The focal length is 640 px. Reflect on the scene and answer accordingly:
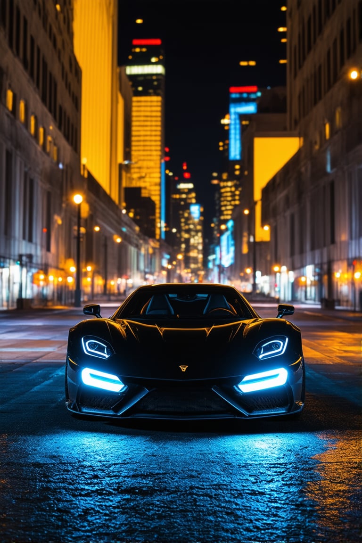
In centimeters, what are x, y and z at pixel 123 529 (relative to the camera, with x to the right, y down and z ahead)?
(-30, 134, 334)

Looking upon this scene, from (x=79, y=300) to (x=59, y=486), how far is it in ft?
130

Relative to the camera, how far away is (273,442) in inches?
210

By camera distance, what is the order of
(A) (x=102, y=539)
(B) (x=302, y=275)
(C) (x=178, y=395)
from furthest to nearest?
1. (B) (x=302, y=275)
2. (C) (x=178, y=395)
3. (A) (x=102, y=539)

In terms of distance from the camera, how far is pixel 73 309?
40156 millimetres

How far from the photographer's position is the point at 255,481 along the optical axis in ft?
13.9

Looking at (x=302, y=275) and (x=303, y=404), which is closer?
(x=303, y=404)

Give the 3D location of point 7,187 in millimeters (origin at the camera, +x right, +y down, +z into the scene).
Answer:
(-12331, -5989, 45812)

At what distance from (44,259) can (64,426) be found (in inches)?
2051

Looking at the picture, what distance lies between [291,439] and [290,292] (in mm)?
71674

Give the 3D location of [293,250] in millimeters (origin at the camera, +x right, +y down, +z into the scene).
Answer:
(13506, -2566, 77000)

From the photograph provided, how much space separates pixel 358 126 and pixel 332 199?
31.5ft

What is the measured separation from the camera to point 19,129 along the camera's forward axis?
157ft

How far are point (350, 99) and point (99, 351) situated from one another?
160 feet

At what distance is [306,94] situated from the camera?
2793 inches

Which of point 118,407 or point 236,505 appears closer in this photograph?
point 236,505

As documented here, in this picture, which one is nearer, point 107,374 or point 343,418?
point 107,374

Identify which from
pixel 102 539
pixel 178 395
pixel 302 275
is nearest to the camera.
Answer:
pixel 102 539

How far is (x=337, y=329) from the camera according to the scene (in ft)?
72.3

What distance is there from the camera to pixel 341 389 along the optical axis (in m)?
8.54

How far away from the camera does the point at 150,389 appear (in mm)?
5000

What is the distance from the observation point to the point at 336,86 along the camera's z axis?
180 ft

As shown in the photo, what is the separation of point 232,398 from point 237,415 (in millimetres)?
163
